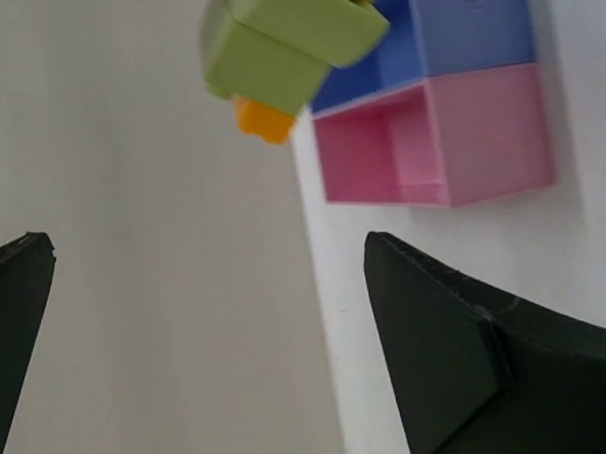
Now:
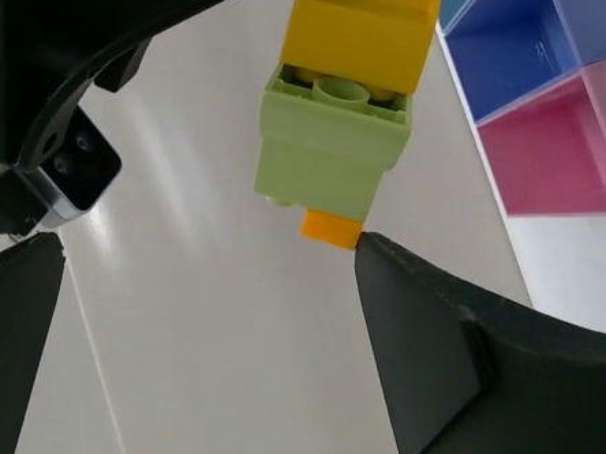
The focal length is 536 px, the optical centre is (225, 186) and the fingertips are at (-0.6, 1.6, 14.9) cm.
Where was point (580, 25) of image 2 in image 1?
[431, 40]
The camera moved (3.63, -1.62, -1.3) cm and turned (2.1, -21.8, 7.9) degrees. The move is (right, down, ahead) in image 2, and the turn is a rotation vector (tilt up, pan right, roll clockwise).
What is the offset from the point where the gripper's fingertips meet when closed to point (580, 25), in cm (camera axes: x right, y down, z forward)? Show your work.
In image 1: (431, 40)
Lens distortion: small
Corrected for the turn = (431, 40) rotated by (-2.1, 21.8, -7.9) degrees = (686, -24)
Parallax in x = 686 - 580 = 106 px
Pixels from centre = 686 - 225 = 461 px
Depth = (focal length · move right - pixels from centre · move ahead) / parallax = (536 · 3.63 - 461 · (-1.3)) / 106 = (1945.68 - (-599.3)) / 106 = 2544.98 / 106 = 24.0 cm
Right of the camera ≈ 16.1 cm
Down from the camera ≈ -7.4 cm
Offset = (right, down, depth) - fingertips = (16.1, -7.4, 24.0) - (-0.6, 1.6, 14.9) = (16.7, -9.0, 9.1) cm
Would the fingertips close on that exact spot? no
